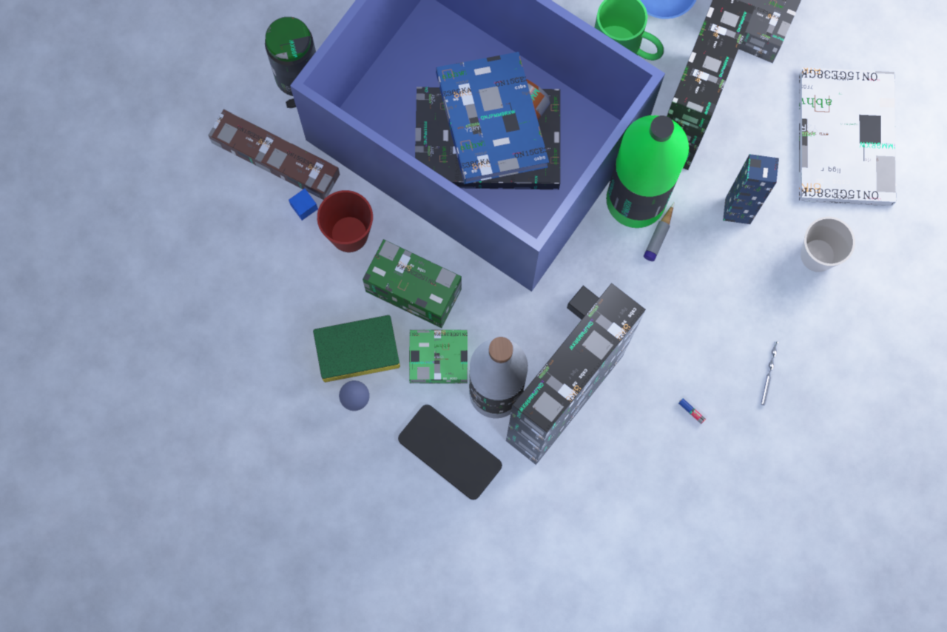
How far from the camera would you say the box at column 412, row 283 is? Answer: ~2.21 metres
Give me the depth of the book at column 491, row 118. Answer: ~2.21 metres
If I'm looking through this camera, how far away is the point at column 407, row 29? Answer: ~2.38 metres
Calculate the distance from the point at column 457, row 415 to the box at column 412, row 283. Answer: ~0.20 metres
